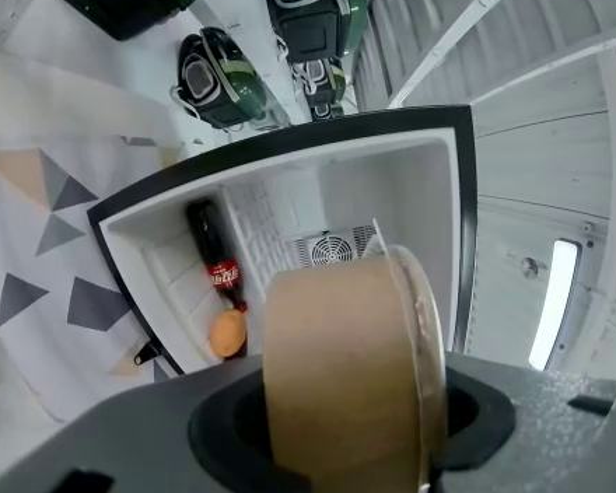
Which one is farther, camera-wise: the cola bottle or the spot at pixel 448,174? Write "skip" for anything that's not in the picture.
the cola bottle

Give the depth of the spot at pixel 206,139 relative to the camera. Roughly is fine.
around 23 inches

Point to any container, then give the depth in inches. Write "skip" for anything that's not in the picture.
349,380, 3 inches

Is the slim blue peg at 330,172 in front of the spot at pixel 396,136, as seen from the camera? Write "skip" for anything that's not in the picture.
skip

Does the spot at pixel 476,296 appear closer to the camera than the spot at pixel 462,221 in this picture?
no

